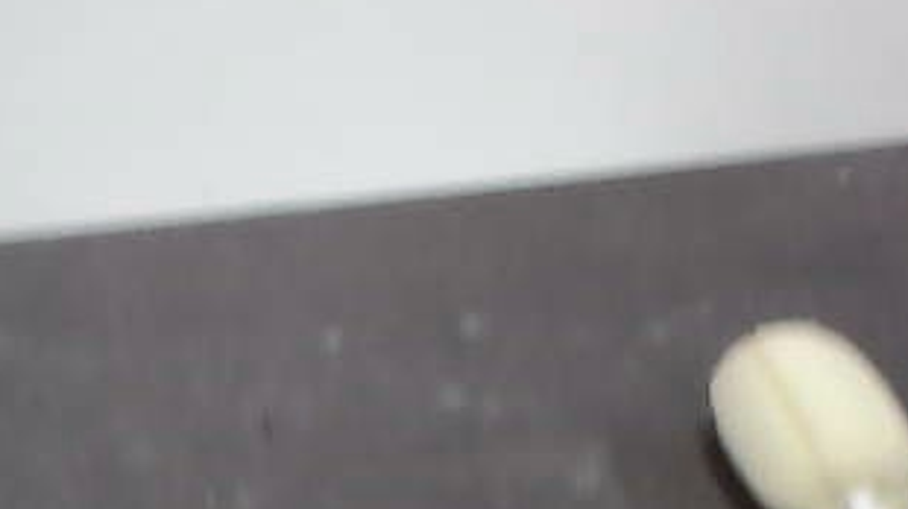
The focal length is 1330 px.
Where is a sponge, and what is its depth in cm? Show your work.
Position in the image: (812, 425)
Endpoints: (744, 482), (892, 393)
Apparent span = √((892 - 744)² + (482 - 393)²) = 173 px
True span ≈ 5.3 cm
Depth = focal length × true span / apparent span = 1330 × 5.3 / 173 = 40.7 cm
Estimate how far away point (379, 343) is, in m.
0.600
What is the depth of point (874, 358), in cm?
53.4
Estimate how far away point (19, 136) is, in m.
0.763
